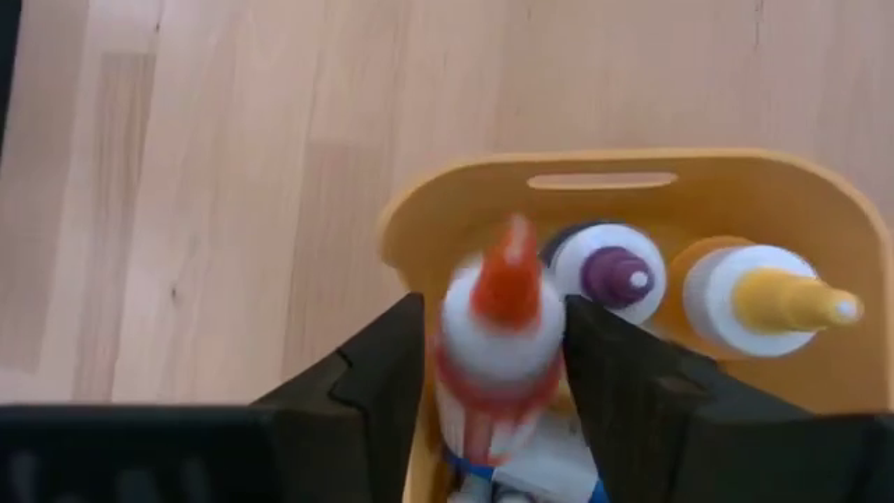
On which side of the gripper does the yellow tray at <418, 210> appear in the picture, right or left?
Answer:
left
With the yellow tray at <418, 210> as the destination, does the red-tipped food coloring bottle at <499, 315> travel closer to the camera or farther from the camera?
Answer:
farther
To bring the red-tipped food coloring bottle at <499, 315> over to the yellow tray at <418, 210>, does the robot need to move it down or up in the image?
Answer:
up
